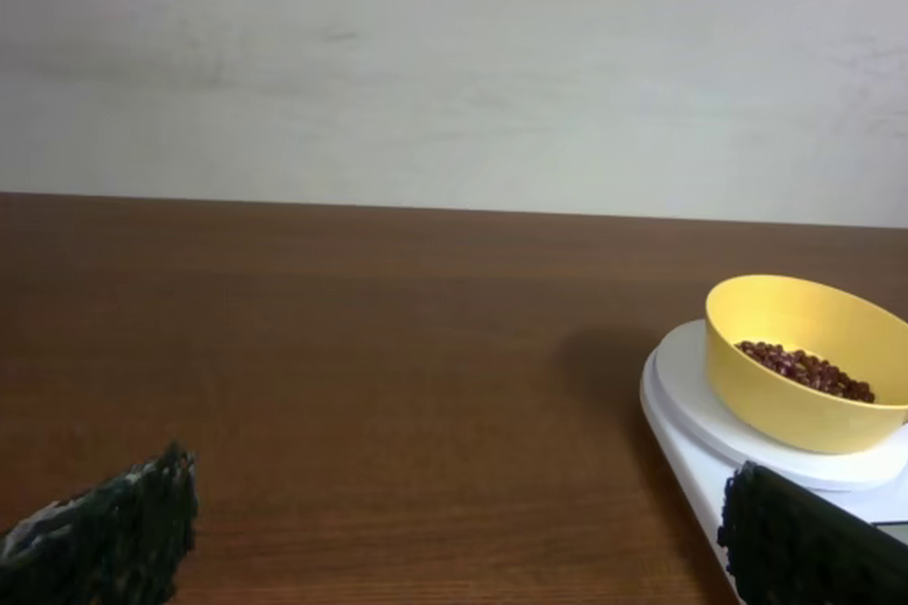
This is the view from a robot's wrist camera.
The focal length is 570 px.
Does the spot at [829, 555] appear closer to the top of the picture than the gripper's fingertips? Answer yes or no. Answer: No.
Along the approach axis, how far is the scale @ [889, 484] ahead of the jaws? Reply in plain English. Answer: Along the tool axis, the scale @ [889, 484] sits beyond the tool tip by 15.5 centimeters.
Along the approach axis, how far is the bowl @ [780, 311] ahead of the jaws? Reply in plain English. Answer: Along the tool axis, the bowl @ [780, 311] sits beyond the tool tip by 24.9 centimeters.
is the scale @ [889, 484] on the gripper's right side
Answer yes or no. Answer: Yes.
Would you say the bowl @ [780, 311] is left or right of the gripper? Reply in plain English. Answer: Relative to the gripper, the bowl @ [780, 311] is on the right.
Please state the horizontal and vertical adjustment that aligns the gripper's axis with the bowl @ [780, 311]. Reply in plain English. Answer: Aligning the claw with the bowl @ [780, 311] in the tool frame takes 19.8 centimeters right and 10.1 centimeters down.
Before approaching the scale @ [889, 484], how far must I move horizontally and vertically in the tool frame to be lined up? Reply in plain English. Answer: To center the scale @ [889, 484] on the tool axis, the gripper moves 22.4 centimeters right and 15.4 centimeters down.
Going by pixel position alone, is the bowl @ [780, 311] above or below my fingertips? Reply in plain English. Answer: The bowl @ [780, 311] appears above the fingertips in the image.
